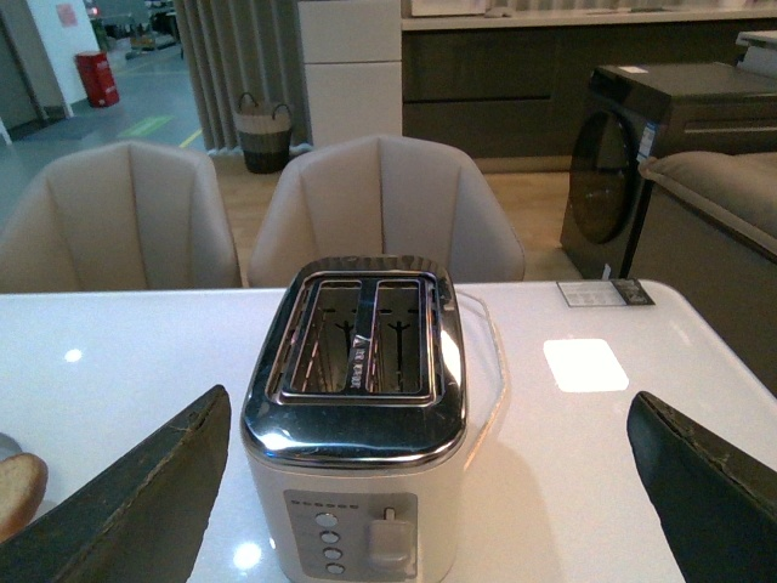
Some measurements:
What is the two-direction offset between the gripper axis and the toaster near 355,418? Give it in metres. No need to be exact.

left 0.03 metres and down 0.15 metres

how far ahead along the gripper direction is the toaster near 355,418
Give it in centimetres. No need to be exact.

15 centimetres

